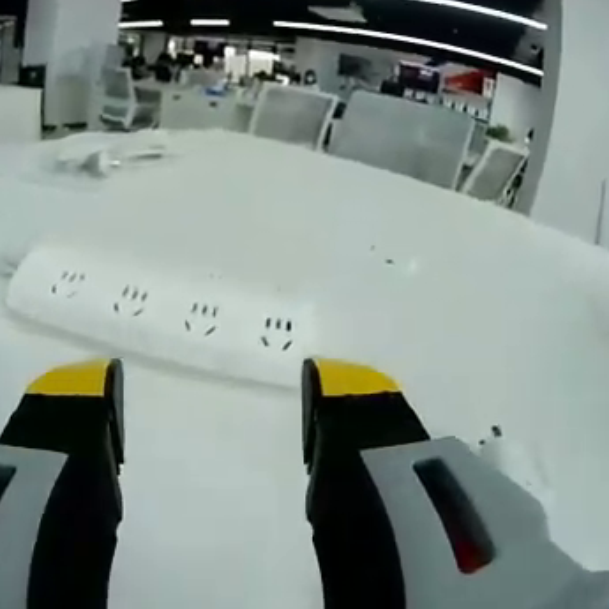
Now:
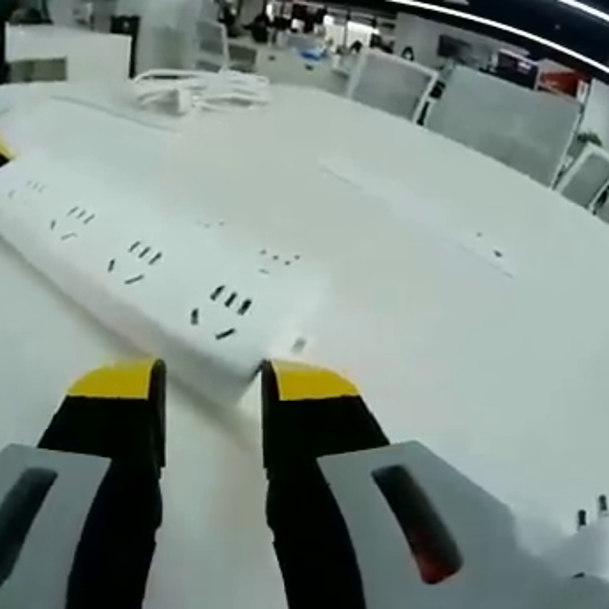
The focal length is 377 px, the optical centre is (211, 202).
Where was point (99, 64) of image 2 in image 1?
[12, 120]
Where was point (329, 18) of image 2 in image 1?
[230, 50]
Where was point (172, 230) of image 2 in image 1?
[121, 285]
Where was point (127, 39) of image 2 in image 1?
[37, 92]
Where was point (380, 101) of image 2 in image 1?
[284, 131]
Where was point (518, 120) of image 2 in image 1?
[416, 133]
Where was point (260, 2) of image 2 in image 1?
[162, 40]
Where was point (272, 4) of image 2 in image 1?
[174, 41]
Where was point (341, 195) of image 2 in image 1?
[250, 233]
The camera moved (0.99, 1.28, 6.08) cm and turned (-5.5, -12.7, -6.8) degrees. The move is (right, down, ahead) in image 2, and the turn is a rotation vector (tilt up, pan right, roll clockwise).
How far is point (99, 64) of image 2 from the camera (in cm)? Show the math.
In image 1: (12, 120)
Lens distortion: too large to triangulate
Depth ~ 200.0 cm
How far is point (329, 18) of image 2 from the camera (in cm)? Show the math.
In image 1: (230, 50)
Lens distortion: too large to triangulate
Depth ~ 442.7 cm
